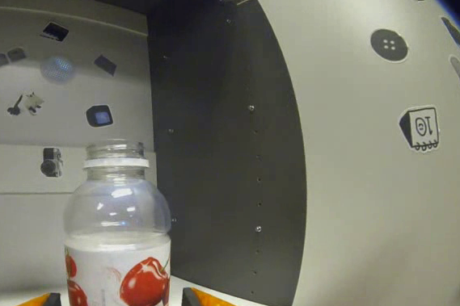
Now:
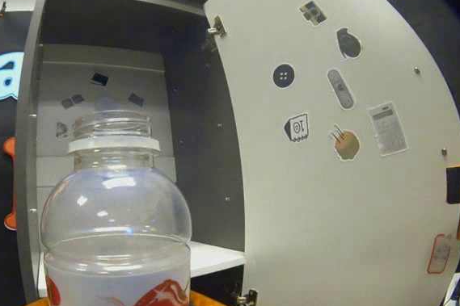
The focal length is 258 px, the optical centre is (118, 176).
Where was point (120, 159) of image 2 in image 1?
moved
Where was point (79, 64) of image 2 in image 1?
[28, 11]
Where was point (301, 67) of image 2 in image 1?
[412, 40]
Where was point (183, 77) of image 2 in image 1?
[182, 40]
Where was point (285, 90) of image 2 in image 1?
[396, 66]
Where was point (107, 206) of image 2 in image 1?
moved
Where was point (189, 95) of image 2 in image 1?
[192, 63]
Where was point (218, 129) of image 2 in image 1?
[254, 114]
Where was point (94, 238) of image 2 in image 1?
moved
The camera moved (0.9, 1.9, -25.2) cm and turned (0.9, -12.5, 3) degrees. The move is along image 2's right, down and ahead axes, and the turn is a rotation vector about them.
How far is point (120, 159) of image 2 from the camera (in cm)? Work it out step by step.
In image 1: it moved, so can't triangulate
Estimated depth ~ 10.1 cm
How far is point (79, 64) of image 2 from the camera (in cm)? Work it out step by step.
In image 1: (28, 11)
Lens distortion: too large to triangulate
Estimated depth ~ 65.8 cm
